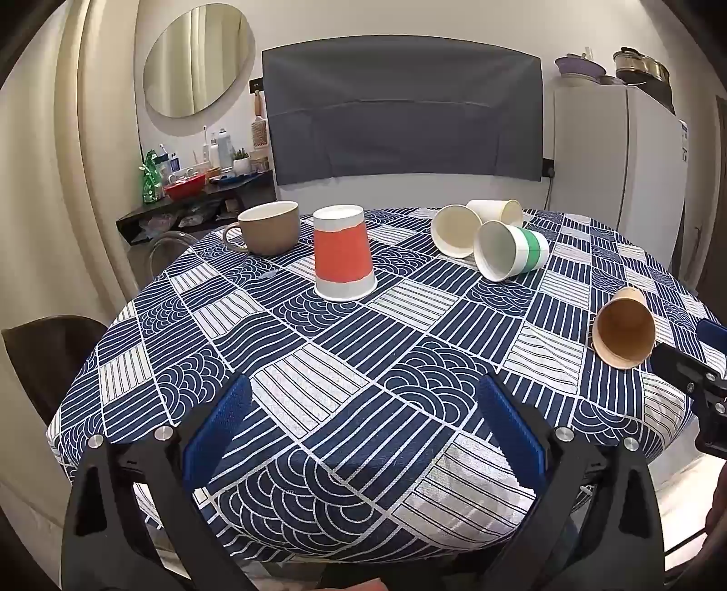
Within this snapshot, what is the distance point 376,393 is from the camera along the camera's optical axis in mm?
198

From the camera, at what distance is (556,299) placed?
278 mm

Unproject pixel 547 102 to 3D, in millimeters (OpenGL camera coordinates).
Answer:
(812, 852, -803)

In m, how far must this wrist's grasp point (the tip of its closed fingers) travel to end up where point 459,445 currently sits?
0.090

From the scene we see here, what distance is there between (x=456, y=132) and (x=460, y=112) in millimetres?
91

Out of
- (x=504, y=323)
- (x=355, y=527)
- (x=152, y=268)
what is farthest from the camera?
(x=152, y=268)

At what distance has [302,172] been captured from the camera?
103.2 centimetres

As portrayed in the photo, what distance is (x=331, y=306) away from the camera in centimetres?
29.7

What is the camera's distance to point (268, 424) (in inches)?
6.89

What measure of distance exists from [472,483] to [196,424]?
149 mm

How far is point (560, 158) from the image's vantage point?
2.934ft

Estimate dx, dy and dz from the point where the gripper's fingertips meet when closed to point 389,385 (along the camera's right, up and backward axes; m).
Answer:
(0.020, -0.032, -0.073)

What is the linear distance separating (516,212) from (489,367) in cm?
32.4

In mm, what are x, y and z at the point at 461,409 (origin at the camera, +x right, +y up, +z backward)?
(70, -80, -178)

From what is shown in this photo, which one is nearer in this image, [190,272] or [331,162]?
[190,272]

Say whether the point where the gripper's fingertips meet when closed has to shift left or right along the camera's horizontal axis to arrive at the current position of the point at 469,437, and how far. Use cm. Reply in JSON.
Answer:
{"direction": "right", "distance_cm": 7.0}

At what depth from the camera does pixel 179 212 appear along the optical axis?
2.782 feet

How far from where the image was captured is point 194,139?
0.902 metres

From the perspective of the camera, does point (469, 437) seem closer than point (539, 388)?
Yes

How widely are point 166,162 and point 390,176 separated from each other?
3.206 ft

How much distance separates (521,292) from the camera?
29.6 centimetres

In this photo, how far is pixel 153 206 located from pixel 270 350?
1050mm

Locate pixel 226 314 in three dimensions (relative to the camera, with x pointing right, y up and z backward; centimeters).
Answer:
(-15.4, -2.0, -29.2)

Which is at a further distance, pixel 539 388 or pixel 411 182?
pixel 411 182

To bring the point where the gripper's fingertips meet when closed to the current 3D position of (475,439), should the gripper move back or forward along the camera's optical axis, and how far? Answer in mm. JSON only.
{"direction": "forward", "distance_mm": 25}

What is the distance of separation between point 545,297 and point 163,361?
0.429 m

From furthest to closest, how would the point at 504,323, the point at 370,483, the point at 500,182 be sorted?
the point at 500,182
the point at 504,323
the point at 370,483
